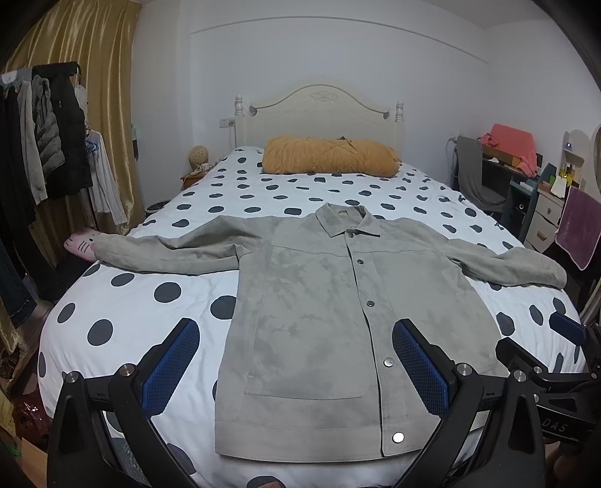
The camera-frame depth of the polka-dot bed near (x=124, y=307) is 35.1 centimeters.
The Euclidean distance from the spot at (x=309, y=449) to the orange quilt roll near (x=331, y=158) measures 128.9 centimeters.
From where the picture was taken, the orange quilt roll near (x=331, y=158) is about 122.3 centimeters away.
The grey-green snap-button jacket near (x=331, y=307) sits 37.7 centimeters from the camera.
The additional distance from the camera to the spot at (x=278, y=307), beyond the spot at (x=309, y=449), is 18.3 centimeters.
